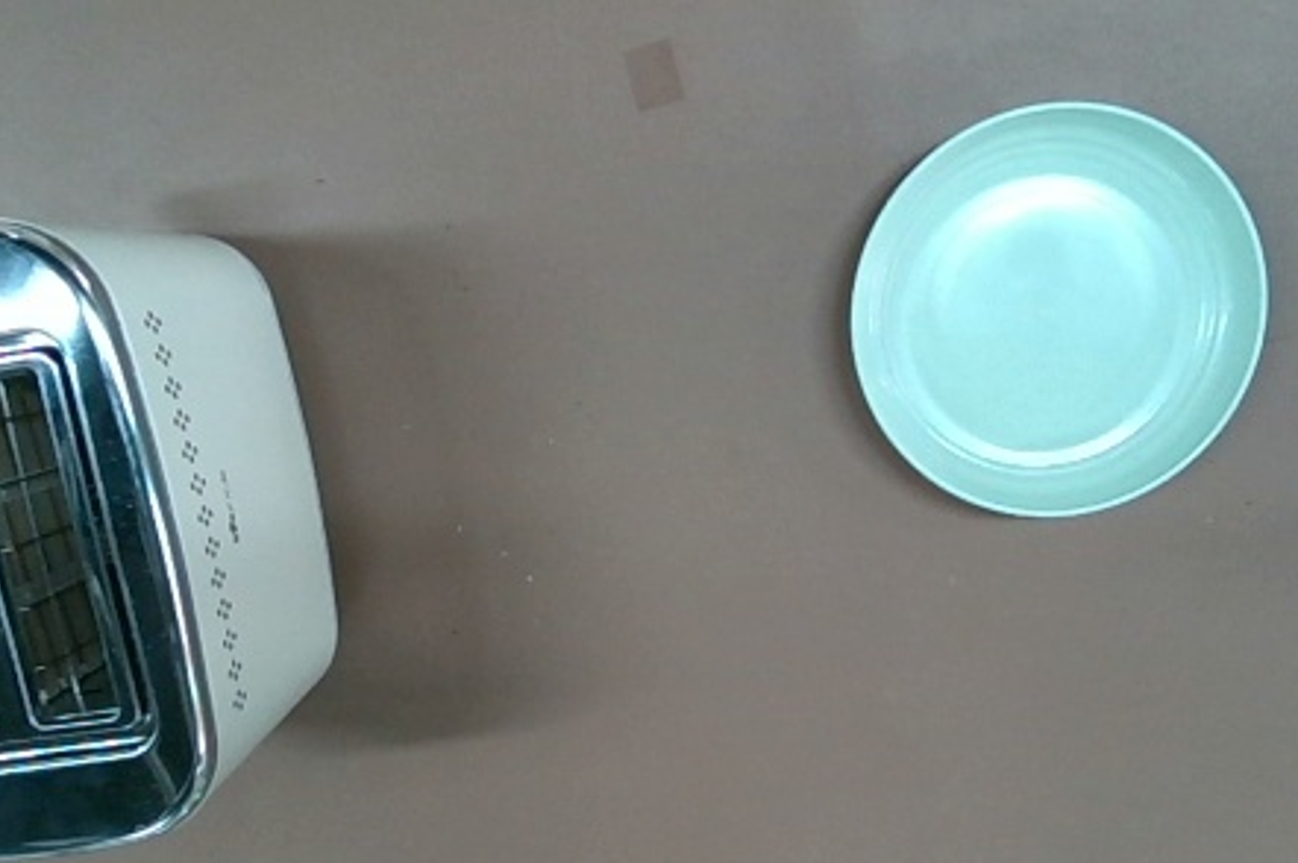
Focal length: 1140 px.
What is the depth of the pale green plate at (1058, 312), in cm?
54.7
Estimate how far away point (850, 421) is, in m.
0.585
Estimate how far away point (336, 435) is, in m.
0.599
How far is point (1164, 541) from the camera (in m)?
0.587
